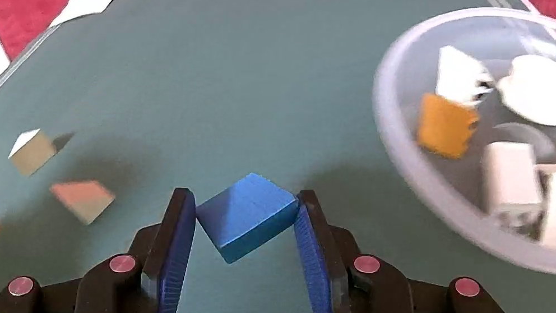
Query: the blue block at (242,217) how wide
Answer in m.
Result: 0.029
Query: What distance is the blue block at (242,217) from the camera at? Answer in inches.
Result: 4.2
